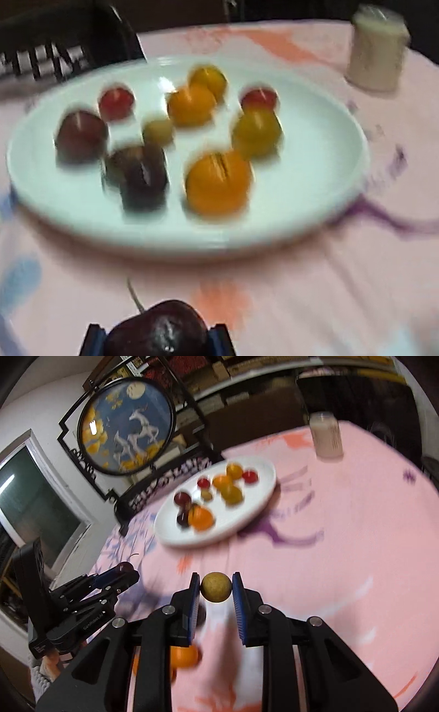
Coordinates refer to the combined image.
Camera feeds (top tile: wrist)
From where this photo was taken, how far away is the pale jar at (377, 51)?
Somewhere near 408 millimetres.

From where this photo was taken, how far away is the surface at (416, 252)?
Somewhere near 242 millimetres.

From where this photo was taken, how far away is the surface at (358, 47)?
Somewhere near 424 millimetres.

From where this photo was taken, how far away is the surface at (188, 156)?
Somewhere near 303 millimetres.

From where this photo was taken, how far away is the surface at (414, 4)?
Somewhere near 1456 millimetres.

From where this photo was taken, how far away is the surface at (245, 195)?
Somewhere near 237 millimetres.

